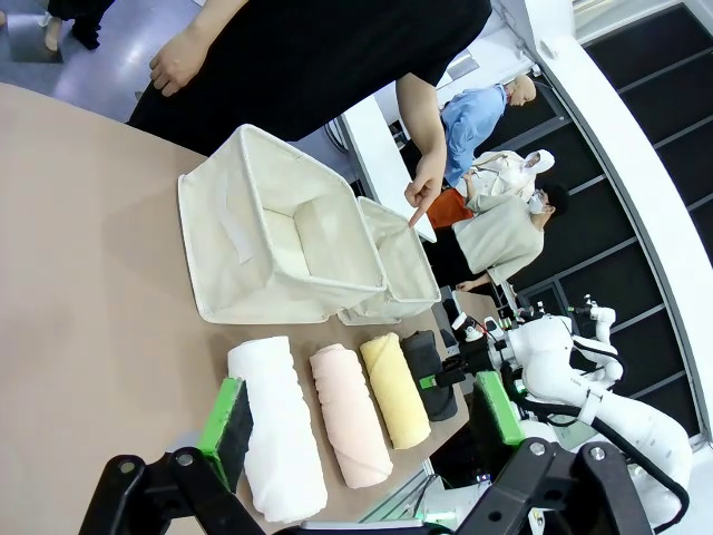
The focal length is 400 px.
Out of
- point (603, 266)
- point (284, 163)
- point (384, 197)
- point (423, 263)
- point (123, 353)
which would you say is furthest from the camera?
point (603, 266)

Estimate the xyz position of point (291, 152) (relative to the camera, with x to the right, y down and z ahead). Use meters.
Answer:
(-0.093, -0.176, 0.563)

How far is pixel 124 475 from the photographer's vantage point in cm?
8.3

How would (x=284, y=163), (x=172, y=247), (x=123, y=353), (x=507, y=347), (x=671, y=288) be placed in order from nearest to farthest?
(x=123, y=353), (x=172, y=247), (x=284, y=163), (x=507, y=347), (x=671, y=288)

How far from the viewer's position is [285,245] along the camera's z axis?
685mm

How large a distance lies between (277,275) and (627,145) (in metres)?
3.945

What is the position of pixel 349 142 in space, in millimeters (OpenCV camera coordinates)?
(-22, -466, 1378)

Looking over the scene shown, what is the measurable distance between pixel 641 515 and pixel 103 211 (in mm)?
497

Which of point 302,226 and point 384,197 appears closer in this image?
point 302,226

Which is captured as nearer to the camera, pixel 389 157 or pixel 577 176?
pixel 389 157

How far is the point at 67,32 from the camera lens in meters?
1.302

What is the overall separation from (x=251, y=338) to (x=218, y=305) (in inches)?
3.22

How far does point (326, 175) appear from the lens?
2.148 ft

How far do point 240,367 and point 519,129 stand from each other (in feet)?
13.553

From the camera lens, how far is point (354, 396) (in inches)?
22.09

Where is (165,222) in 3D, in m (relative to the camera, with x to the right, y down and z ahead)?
(-0.242, -0.066, 0.474)

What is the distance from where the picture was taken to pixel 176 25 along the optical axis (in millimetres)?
2114

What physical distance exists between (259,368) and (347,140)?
113.1 centimetres

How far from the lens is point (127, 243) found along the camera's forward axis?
40.9 cm

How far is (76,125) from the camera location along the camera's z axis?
39.0cm

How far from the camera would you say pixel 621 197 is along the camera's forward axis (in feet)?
10.562

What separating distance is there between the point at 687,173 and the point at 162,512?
4256 millimetres

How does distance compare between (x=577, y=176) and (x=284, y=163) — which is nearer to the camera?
(x=284, y=163)
